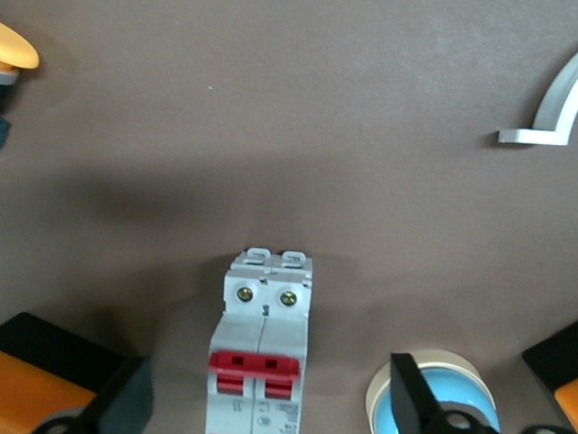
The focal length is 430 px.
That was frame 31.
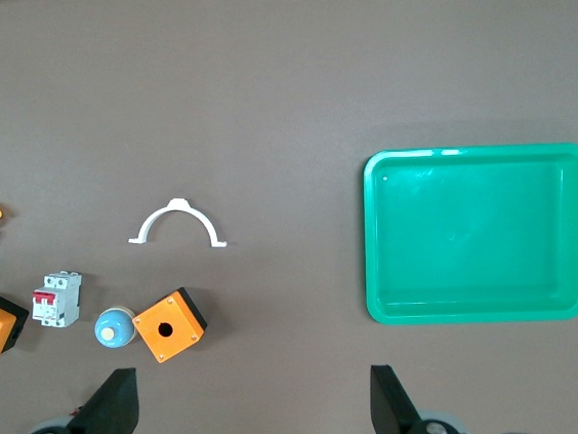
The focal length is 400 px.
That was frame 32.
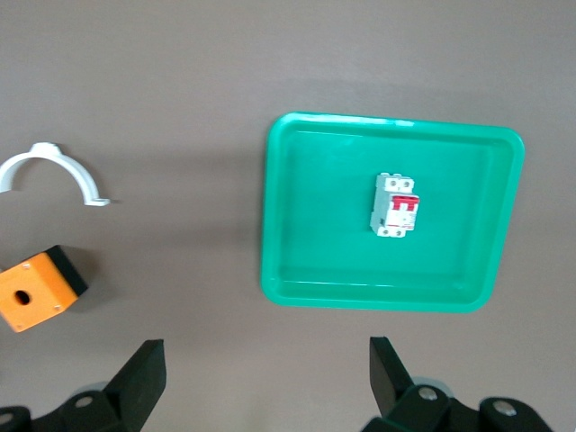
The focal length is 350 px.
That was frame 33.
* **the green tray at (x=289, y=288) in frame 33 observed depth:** 49.9 centimeters
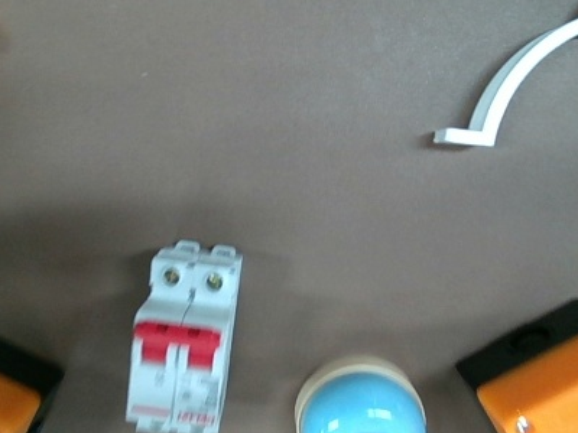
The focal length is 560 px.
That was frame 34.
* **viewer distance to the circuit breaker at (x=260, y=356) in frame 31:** 15.2 centimeters
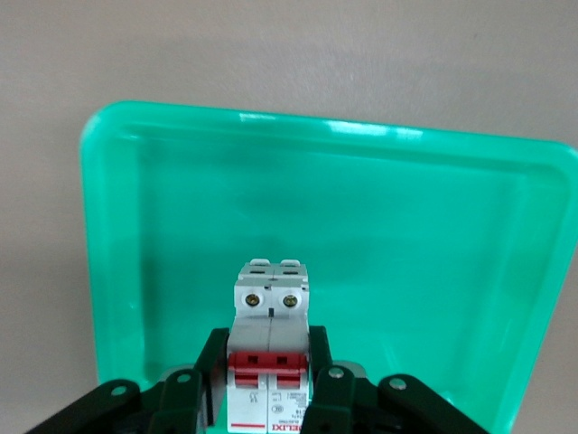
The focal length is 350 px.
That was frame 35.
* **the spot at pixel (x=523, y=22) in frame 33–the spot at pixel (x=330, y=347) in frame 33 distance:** 51.4 centimeters
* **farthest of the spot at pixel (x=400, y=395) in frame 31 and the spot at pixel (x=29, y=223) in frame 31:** The spot at pixel (x=29, y=223) in frame 31
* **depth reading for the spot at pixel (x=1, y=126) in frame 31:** 19.9 centimeters
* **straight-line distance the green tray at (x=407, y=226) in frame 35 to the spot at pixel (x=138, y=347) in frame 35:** 23.7 centimeters
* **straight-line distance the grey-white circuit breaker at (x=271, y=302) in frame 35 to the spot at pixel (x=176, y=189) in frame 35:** 13.1 centimeters
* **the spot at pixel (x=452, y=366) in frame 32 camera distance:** 63.2 centimeters
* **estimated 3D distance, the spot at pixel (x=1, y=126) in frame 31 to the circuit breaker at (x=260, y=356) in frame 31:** 16.1 centimeters
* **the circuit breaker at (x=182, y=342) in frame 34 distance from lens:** 20.3 centimeters
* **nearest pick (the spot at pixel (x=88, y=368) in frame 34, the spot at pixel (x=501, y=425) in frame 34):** The spot at pixel (x=501, y=425) in frame 34
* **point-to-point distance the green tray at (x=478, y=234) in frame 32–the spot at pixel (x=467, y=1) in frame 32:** 35.0 centimeters
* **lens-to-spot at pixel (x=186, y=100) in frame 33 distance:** 44.1 centimeters
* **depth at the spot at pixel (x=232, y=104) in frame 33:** 44.5 centimeters
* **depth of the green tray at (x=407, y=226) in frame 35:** 25.9 centimeters
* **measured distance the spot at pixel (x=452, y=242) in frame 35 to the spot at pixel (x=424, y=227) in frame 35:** 2.6 centimeters
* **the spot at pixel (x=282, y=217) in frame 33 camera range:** 48.3 centimeters
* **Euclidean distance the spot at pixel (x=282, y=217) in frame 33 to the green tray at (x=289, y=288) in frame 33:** 10.4 centimeters
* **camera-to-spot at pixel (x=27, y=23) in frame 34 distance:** 25.4 centimeters
